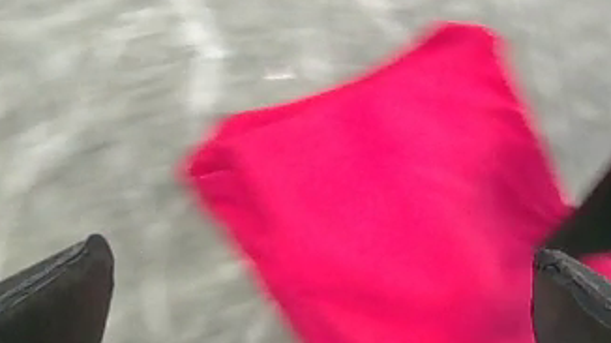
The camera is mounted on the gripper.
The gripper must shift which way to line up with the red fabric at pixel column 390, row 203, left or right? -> right
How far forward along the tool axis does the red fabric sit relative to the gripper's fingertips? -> 182 mm
